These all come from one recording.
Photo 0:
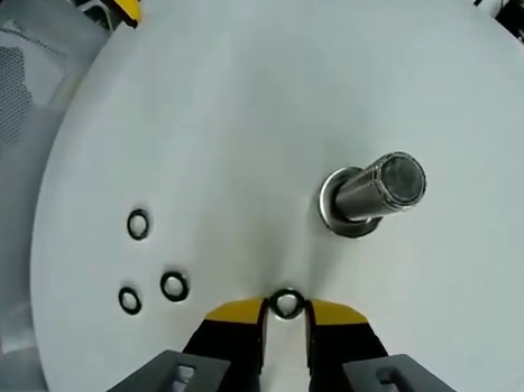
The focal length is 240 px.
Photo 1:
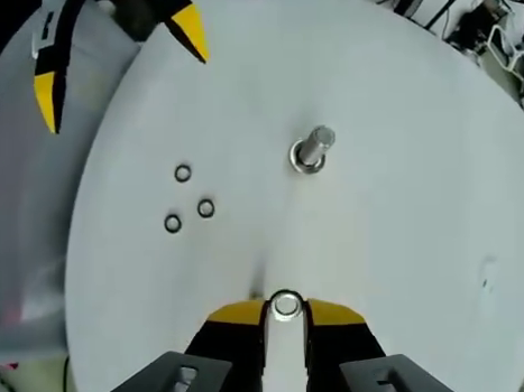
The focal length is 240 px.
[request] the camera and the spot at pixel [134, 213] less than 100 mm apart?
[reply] no
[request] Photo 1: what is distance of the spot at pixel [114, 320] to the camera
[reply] 197 mm
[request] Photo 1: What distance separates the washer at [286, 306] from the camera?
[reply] 109 mm
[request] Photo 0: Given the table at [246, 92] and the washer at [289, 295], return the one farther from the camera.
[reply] the table
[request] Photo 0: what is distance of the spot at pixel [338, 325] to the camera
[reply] 78 mm
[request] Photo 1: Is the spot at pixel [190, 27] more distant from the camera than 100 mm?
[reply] yes
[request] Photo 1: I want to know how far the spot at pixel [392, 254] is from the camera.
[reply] 231 mm
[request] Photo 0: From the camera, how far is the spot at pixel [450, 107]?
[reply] 133 mm
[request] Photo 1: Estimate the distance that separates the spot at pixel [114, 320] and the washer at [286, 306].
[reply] 212 mm
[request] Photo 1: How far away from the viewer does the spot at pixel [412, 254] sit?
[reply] 233 mm
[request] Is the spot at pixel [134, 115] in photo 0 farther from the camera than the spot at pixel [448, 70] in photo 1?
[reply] no
